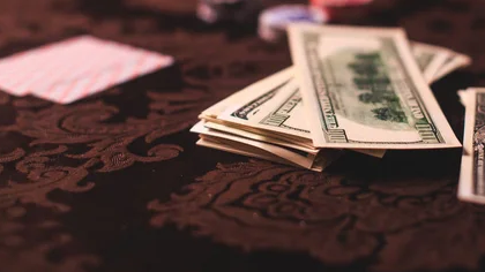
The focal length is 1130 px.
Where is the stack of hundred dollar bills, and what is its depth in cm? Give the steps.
Position in the image: (337, 99)
Opposite edges: (192, 129), (469, 62)
Size in pixels = sqrt((469 - 192)**2 + (129 - 62)**2) = 285 px
True size ~ 13.7 cm
Depth = focal length * true size / size in pixels = 1130 * 13.7 / 285 = 54.3 cm
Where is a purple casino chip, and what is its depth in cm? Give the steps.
Position in the image: (286, 17)
Opposite edges: (259, 28), (323, 9)
Size in pixels = sqrt((323 - 259)**2 + (28 - 9)**2) = 67 px
True size ~ 4.0 cm
Depth = focal length * true size / size in pixels = 1130 * 4.0 / 67 = 67.5 cm
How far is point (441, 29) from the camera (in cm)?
67.7
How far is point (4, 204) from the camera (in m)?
0.481
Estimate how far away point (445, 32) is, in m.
0.670
